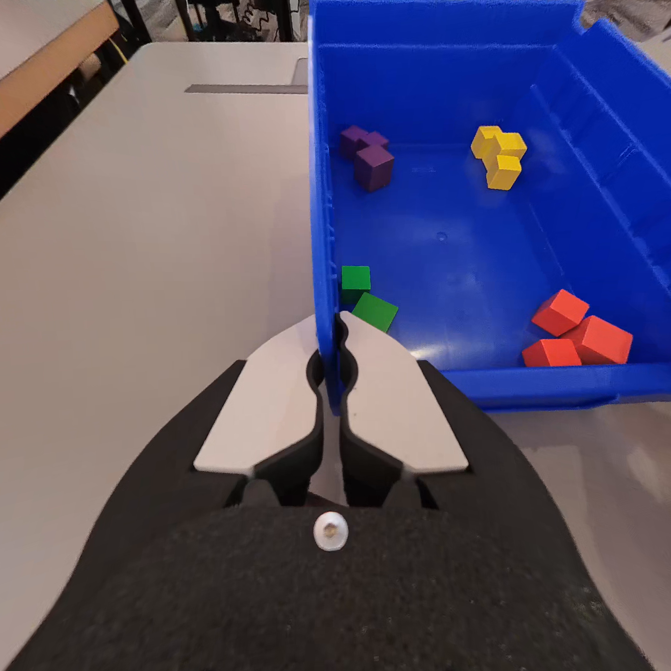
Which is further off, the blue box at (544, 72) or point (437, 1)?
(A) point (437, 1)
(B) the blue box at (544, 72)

B

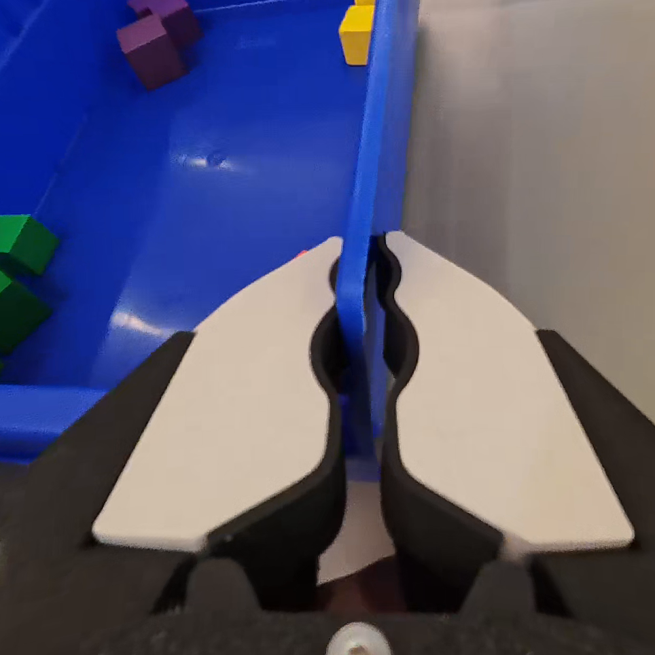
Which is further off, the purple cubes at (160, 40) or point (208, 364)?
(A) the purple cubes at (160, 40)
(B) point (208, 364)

A

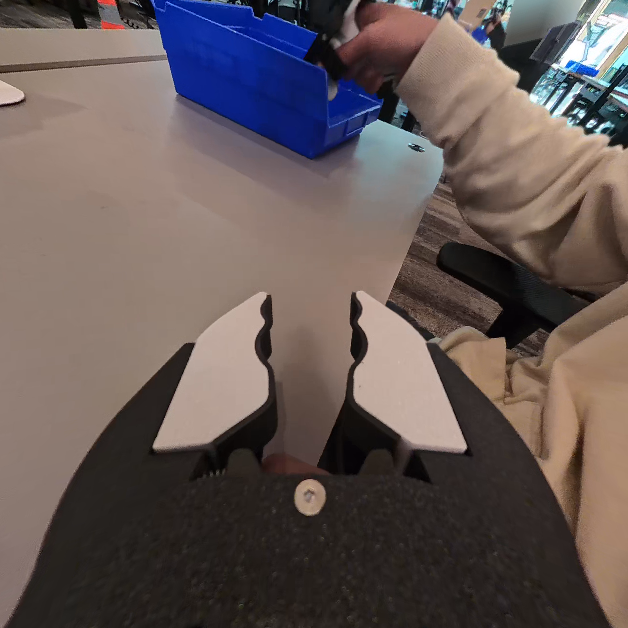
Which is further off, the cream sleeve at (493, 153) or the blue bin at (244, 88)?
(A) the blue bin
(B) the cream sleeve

A

